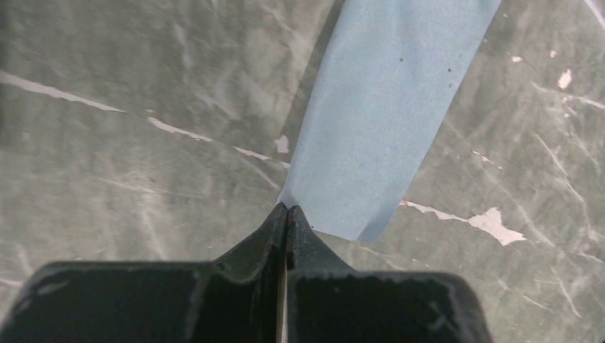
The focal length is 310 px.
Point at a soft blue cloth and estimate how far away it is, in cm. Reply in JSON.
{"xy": [404, 44], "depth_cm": 13.7}
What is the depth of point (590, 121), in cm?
15.8
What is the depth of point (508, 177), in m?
0.165
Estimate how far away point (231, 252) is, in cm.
8.8
